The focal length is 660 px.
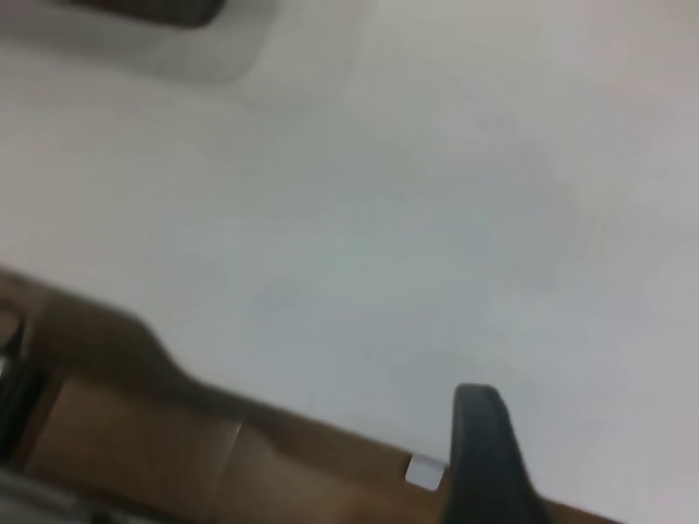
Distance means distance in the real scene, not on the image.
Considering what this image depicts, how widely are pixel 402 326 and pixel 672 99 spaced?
0.25m

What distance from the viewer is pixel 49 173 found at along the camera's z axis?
428 mm

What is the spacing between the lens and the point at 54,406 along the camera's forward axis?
128.1 centimetres

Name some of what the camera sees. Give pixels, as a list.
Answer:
- basket [153,10]

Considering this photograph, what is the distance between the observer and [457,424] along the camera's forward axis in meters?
0.11

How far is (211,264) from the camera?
0.42 m

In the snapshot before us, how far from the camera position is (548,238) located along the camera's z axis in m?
0.43

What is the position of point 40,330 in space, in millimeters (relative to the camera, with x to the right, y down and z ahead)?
(-595, 123, 1318)

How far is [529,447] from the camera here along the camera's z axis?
1.300ft

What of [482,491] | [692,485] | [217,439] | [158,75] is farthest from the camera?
[217,439]

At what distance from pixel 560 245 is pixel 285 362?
0.19 meters

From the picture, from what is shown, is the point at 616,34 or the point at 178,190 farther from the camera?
the point at 616,34

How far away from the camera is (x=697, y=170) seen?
17.71 inches

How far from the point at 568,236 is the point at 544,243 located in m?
0.02

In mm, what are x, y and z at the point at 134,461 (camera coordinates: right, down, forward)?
(-392, 365, 1260)

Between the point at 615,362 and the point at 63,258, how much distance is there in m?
0.35

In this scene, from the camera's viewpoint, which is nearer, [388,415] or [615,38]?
[388,415]

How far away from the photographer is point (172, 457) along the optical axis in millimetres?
1267
